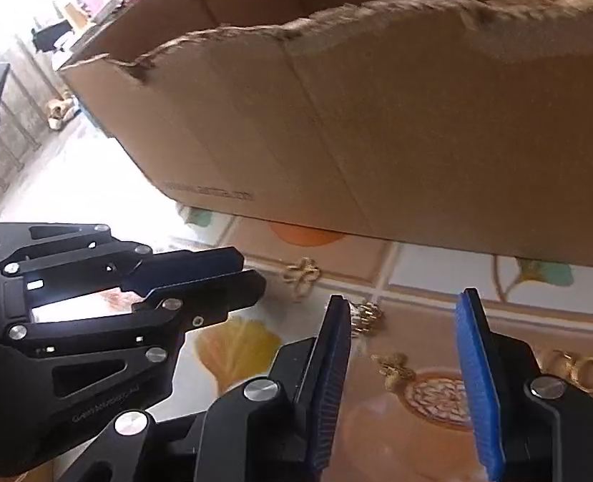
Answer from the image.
Depth reading at the surface at (447, 307)? Measure in mm. 161
Depth reading at the surface at (488, 305)? Measure in mm. 153
Depth reading at the surface at (476, 91)? Measure in mm. 100
Depth reading at the surface at (96, 342)? Measure in mm. 139
Depth reading at the surface at (42, 58)? Measure in mm. 2109
